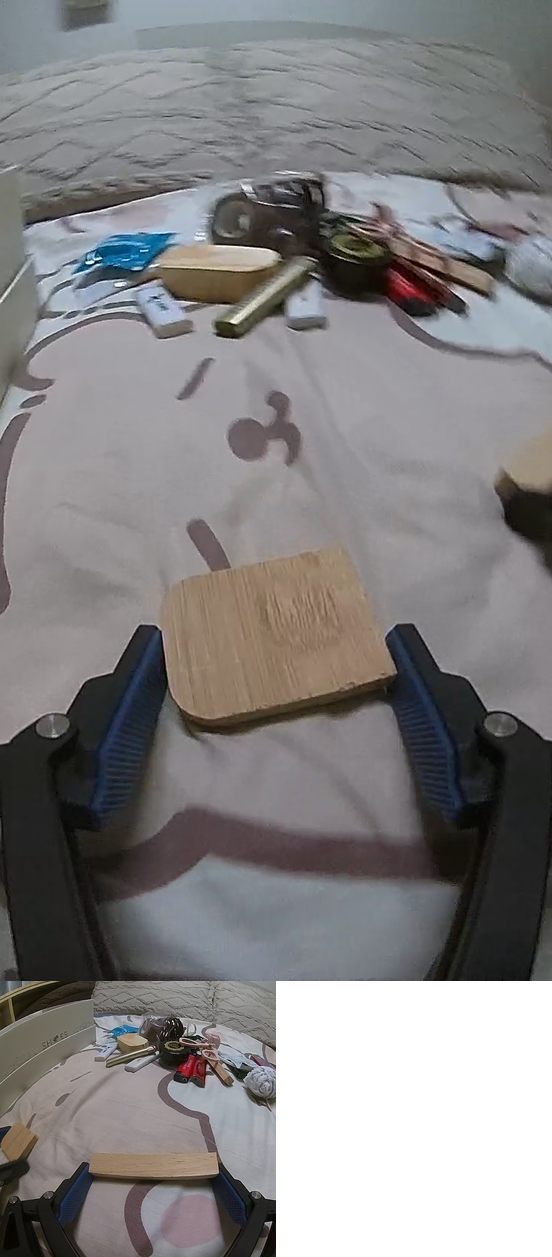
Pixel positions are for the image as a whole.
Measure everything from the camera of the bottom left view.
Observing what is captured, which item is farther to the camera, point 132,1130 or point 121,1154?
point 132,1130

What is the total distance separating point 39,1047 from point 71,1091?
0.133 m

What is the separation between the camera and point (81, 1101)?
163 mm

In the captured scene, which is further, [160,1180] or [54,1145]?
[54,1145]

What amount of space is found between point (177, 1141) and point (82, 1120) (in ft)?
0.314

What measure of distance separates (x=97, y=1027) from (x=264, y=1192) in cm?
56.5

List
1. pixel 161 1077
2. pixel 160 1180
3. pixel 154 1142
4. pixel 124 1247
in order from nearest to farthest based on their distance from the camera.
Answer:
pixel 124 1247, pixel 160 1180, pixel 154 1142, pixel 161 1077

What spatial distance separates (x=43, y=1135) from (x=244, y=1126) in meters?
0.214

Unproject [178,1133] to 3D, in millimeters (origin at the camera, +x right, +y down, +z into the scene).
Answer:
(35, 12, 124)

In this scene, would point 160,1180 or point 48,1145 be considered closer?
point 160,1180

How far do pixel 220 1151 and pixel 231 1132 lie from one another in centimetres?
2.7

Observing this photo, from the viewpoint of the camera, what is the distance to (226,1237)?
2.39 inches

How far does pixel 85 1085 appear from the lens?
18.3cm

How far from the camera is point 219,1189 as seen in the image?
81 mm

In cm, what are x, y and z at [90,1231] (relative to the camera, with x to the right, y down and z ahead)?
(-3.5, 7.6, 7.4)

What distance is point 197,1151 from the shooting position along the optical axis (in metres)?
0.110

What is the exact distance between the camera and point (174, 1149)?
11.4cm

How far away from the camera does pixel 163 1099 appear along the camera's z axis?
0.155 m

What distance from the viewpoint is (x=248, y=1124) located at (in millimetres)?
122

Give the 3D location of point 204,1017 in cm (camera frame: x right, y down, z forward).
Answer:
(27.6, -45.5, 47.6)

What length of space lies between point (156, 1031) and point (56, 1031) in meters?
0.193

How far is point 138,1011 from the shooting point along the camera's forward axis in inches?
21.42

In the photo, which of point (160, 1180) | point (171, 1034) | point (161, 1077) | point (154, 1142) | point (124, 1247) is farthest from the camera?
point (171, 1034)
